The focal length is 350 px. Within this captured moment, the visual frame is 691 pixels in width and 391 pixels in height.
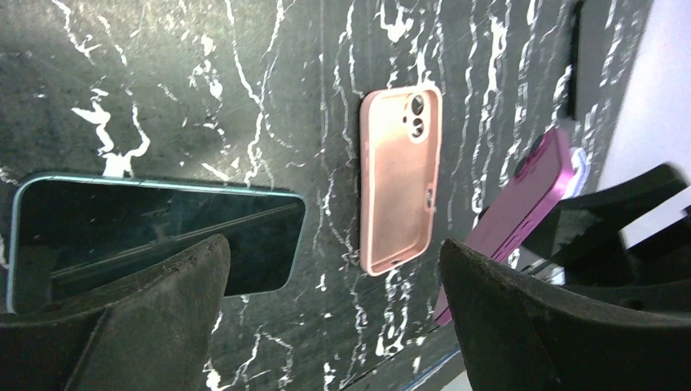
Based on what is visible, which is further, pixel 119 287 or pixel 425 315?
pixel 425 315

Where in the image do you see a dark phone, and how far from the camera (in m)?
[155, 236], 0.181 m

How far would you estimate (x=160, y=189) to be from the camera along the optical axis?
0.575 feet

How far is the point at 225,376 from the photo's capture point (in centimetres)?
24.8

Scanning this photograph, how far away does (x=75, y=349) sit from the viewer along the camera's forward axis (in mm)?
62

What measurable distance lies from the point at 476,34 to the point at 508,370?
28.7cm

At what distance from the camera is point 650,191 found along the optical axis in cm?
21.4

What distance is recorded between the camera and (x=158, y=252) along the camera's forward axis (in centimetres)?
18.5

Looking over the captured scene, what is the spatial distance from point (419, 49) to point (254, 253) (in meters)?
0.190

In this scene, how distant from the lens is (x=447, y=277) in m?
0.138

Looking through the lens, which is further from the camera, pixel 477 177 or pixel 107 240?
pixel 477 177

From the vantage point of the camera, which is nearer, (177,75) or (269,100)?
(177,75)

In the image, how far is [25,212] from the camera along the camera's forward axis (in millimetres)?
146

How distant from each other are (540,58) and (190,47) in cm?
36.1

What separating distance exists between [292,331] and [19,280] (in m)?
0.173

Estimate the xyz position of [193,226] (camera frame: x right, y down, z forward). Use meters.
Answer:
(-0.079, 0.015, 0.192)

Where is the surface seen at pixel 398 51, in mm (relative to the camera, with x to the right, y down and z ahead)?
(43, -106, 252)

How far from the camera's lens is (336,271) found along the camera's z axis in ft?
0.930
